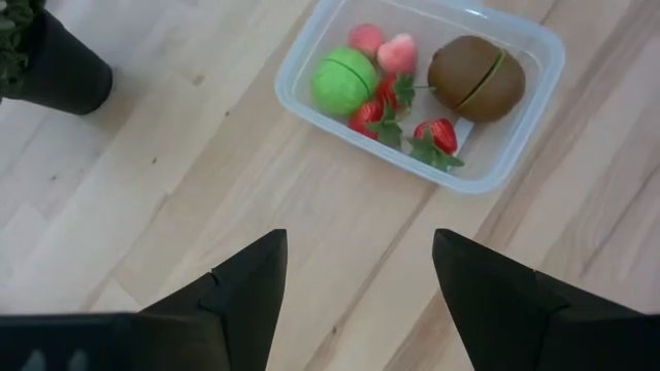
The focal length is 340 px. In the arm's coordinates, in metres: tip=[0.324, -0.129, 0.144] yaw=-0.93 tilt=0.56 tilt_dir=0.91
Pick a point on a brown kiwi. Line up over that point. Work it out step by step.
Brown kiwi: at (464, 61)
Going straight down, the gripper lands at: (380, 251)
Offset right in the picture ~ 0.062 m
Offset up in the picture ~ 0.125 m
Picture right, in the arm's axes = (cos(yaw), sin(yaw)) = (cos(-0.93), sin(-0.93)) = (0.598, -0.802)
Picture up, in the arm's axes = (-sin(yaw), cos(yaw)) = (0.802, 0.598)
Move = offset right * picture right + offset up * picture up = 0.062 * (0.598, -0.802) + 0.125 * (0.802, 0.598) = (0.137, 0.025) m
Goal = tip + move = (0.324, -0.129) + (0.137, 0.025) = (0.461, -0.104) m
Distance to move = sqrt(0.137**2 + 0.025**2) = 0.139 m
Lined up before the move (within 0.02 m)? 0.139 >= 0.02, so no
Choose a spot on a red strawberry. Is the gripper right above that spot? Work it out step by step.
Red strawberry: at (395, 91)
Going straight down, the gripper lands at: (380, 251)
Offset right in the picture ~ 0.017 m
Offset up in the picture ~ 0.121 m
Picture right, in the arm's axes = (cos(yaw), sin(yaw)) = (cos(-0.93), sin(-0.93)) = (0.598, -0.802)
Picture up, in the arm's axes = (-sin(yaw), cos(yaw)) = (0.802, 0.598)
Move = offset right * picture right + offset up * picture up = 0.017 * (0.598, -0.802) + 0.121 * (0.802, 0.598) = (0.107, 0.059) m
Goal = tip + move = (0.324, -0.129) + (0.107, 0.059) = (0.431, -0.070) m
Distance to move = sqrt(0.107**2 + 0.059**2) = 0.122 m
Lined up (within 0.02 m)? 0.122 >= 0.02, so no
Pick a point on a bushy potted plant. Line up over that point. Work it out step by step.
Bushy potted plant: at (56, 76)
Going straight down, the gripper lands at: (380, 251)
Offset right in the picture ~ -0.268 m
Offset up in the picture ~ 0.147 m
Picture right, in the arm's axes = (cos(yaw), sin(yaw)) = (cos(-0.93), sin(-0.93)) = (0.598, -0.802)
Picture up, in the arm's axes = (-sin(yaw), cos(yaw)) = (0.802, 0.598)
Move = offset right * picture right + offset up * picture up = -0.268 * (0.598, -0.802) + 0.147 * (0.802, 0.598) = (-0.042, 0.303) m
Goal = tip + move = (0.324, -0.129) + (-0.042, 0.303) = (0.282, 0.174) m
Distance to move = sqrt((-0.042)**2 + 0.303**2) = 0.306 m
Lined up before the move (within 0.02 m)? 0.306 >= 0.02, so no
